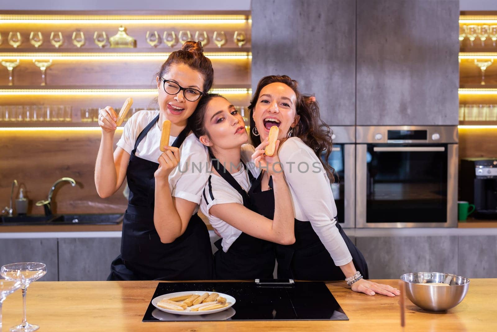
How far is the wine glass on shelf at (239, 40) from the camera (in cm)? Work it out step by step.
Endpoints: (239, 31), (239, 47)
Actual span ≈ 12.3 cm
Apparent span = 47 − 31 = 16 px
Focal length ≈ 470 px
Depth = focal length × actual span ÷ apparent span = 470 × 12.3 ÷ 16 = 361.3 cm
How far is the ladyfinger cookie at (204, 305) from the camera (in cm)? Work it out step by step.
Endpoints: (188, 310), (216, 302)
Actual span ≈ 9.2 cm
Apparent span = √((216 − 188)² + (310 − 302)²) = 29 px
Depth = focal length × actual span ÷ apparent span = 470 × 9.2 ÷ 29 = 149.1 cm
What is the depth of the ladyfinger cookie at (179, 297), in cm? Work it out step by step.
Endpoints: (167, 299), (193, 293)
Actual span ≈ 8.9 cm
Apparent span = √((193 − 167)² + (299 − 293)²) = 27 px
Depth = focal length × actual span ÷ apparent span = 470 × 8.9 ÷ 27 = 154.9 cm
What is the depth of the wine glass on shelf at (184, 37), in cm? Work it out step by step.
Endpoints: (183, 30), (183, 44)
Actual span ≈ 10.6 cm
Apparent span = 44 − 30 = 14 px
Depth = focal length × actual span ÷ apparent span = 470 × 10.6 ÷ 14 = 355.9 cm
